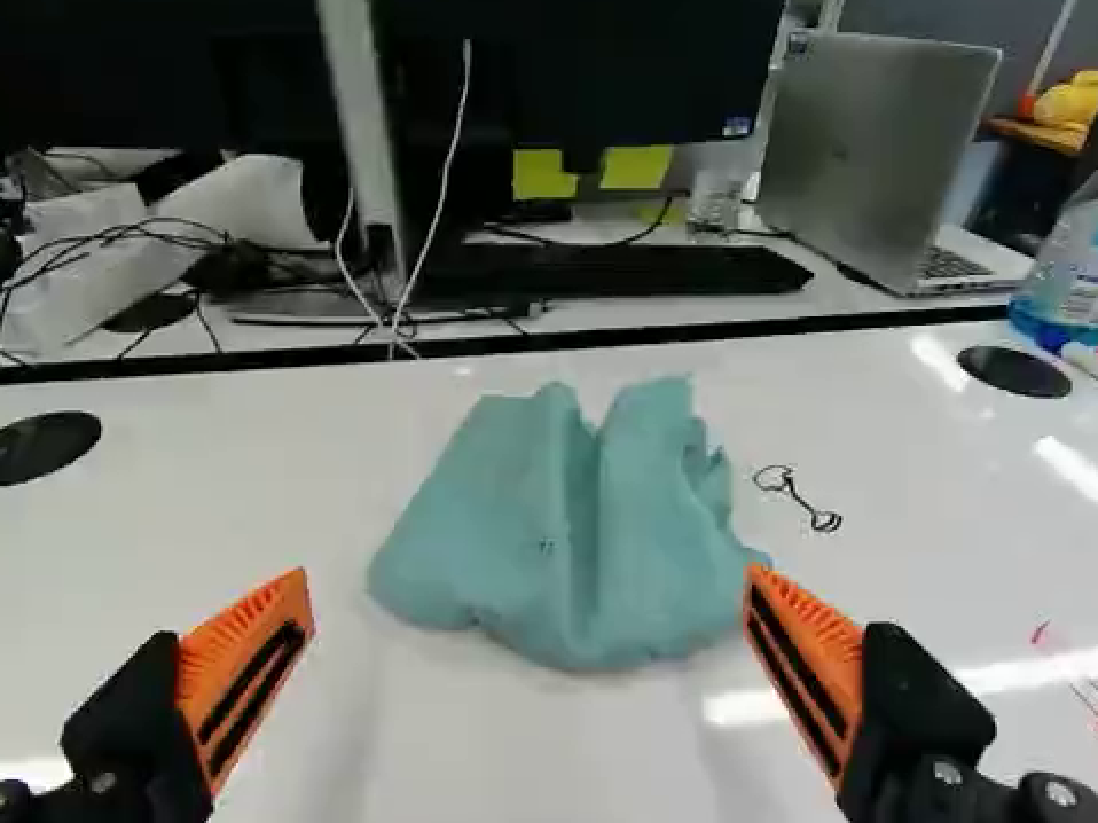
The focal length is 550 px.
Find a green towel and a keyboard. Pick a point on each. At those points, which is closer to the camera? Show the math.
Green towel: at (558, 535), depth ~ 29.9 cm
Keyboard: at (466, 271), depth ~ 58.6 cm
Depths: 29.9 < 58.6
Closer to the camera: green towel
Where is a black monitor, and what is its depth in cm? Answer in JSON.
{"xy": [120, 19], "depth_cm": 40.6}
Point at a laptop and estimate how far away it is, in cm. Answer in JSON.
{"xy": [874, 122], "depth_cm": 58.4}
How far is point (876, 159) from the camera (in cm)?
59.0
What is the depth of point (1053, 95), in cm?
193.5
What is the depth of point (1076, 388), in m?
0.48
